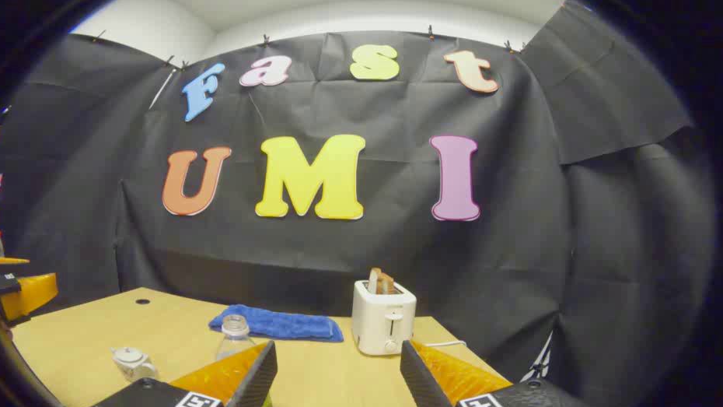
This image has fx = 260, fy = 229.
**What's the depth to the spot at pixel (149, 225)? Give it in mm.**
approximately 820 mm

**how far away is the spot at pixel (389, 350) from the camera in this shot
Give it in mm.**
approximately 463 mm

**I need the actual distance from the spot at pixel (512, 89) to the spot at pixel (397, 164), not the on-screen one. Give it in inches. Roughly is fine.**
approximately 24 in

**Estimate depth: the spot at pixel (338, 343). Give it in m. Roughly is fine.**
approximately 0.54 m

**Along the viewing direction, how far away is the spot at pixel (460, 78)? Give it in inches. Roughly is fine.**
approximately 33 in

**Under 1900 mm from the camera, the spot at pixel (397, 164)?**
yep

